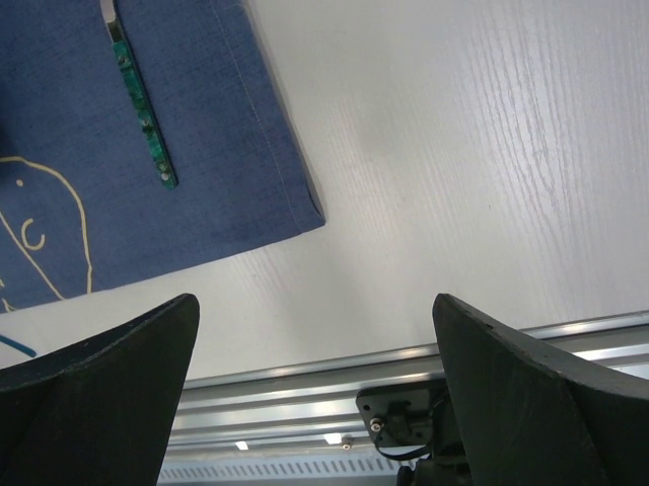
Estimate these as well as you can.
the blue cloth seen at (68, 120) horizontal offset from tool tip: Left by 216 millimetres.
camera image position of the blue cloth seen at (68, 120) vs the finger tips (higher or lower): Higher.
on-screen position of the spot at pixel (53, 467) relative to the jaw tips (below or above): Below.
